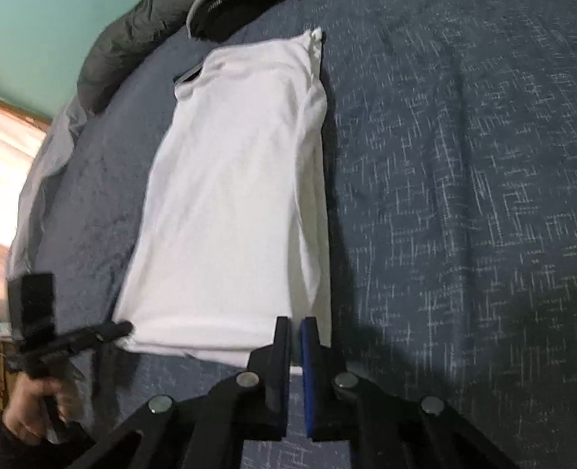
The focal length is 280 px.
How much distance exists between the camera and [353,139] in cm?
19.3

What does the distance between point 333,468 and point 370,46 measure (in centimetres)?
34.2

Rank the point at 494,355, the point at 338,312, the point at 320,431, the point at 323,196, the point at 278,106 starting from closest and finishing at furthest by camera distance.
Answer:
the point at 320,431 → the point at 494,355 → the point at 338,312 → the point at 323,196 → the point at 278,106

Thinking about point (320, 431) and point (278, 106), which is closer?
point (320, 431)

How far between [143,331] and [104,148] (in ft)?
2.057

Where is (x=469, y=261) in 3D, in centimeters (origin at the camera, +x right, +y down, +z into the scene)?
(9.4, 1.3, 12.3)

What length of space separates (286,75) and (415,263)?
222 millimetres

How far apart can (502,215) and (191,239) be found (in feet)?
0.775

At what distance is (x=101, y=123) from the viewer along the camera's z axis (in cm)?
79.8

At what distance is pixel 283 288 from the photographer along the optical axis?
0.169 m

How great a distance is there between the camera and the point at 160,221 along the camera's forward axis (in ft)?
0.909

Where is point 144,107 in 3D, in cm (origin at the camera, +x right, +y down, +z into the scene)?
(-33.2, -29.7, 53.9)

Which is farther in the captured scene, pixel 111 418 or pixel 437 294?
pixel 111 418

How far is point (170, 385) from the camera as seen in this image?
0.213m

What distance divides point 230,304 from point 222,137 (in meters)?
0.169

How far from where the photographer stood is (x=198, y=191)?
0.847ft

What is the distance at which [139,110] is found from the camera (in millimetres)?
556

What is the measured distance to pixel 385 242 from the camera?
0.154 meters

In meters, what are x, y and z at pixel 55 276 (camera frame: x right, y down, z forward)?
(-0.641, 0.101, 0.563)

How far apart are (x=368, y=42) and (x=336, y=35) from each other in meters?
0.053

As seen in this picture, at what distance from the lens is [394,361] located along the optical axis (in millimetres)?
127

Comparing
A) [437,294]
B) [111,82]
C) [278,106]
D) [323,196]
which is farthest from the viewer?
[111,82]
